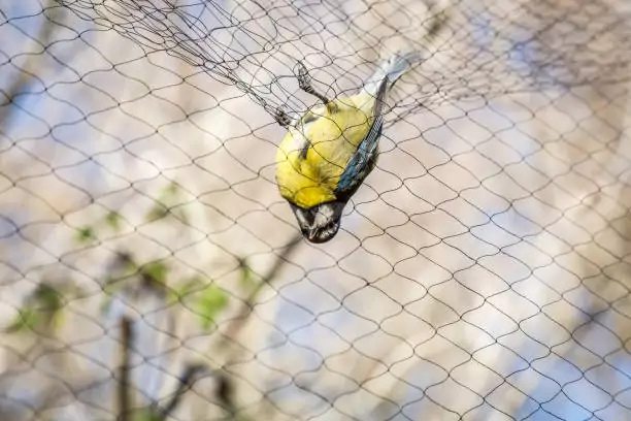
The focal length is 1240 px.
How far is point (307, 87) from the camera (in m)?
0.571
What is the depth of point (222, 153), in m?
0.786
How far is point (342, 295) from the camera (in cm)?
83.9
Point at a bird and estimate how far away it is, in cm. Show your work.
Location: (333, 148)
Endpoints: (298, 224), (395, 53)
Apparent size = √((395 − 298)² + (224 − 53)²) = 197 px
Physical size ≈ 9.2 cm
Depth = focal length × physical size ÷ apparent size = 1240 × 9.2 ÷ 197 = 57.9 cm
